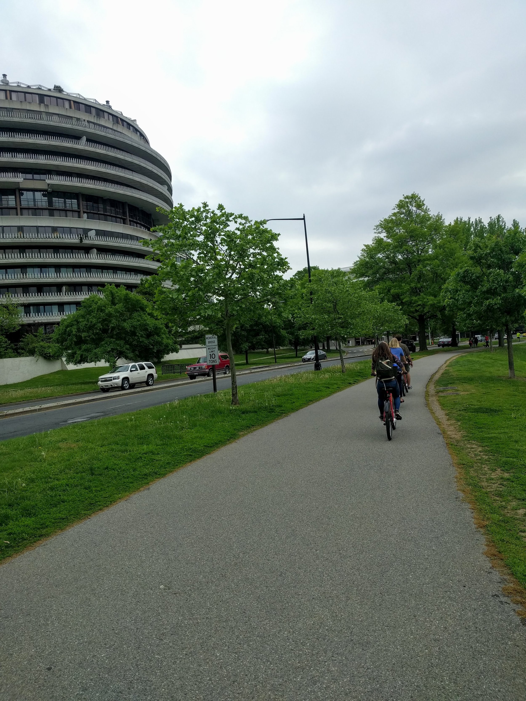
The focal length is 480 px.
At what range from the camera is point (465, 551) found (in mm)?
3961

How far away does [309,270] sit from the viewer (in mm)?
31141

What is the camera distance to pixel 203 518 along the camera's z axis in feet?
17.0

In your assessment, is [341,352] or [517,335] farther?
[517,335]

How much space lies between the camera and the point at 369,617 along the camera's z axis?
3.04 m

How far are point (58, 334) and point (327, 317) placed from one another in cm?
2120

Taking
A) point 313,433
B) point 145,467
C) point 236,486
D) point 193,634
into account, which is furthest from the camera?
point 313,433

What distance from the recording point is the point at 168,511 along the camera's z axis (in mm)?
5605

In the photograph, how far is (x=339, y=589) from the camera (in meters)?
3.42

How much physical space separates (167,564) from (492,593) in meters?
2.48

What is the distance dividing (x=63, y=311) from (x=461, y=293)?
4746 cm

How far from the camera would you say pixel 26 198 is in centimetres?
5762

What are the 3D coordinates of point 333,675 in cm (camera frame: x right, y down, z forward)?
(37, 170, 254)

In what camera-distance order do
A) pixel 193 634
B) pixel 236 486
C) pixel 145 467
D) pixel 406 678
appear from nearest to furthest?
1. pixel 406 678
2. pixel 193 634
3. pixel 236 486
4. pixel 145 467

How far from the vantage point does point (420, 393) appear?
16188mm

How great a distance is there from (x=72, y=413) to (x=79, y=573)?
51.2 feet

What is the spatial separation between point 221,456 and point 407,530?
4592 millimetres

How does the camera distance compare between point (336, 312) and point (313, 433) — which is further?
point (336, 312)

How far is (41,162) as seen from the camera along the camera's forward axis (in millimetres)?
56562

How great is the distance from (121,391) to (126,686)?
27.3 meters

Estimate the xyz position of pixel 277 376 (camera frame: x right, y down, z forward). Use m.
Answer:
(0.82, 1.52, 27.98)

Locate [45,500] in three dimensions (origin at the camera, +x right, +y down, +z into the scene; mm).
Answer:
(-2853, 1969, 6348)

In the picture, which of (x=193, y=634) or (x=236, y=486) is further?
(x=236, y=486)
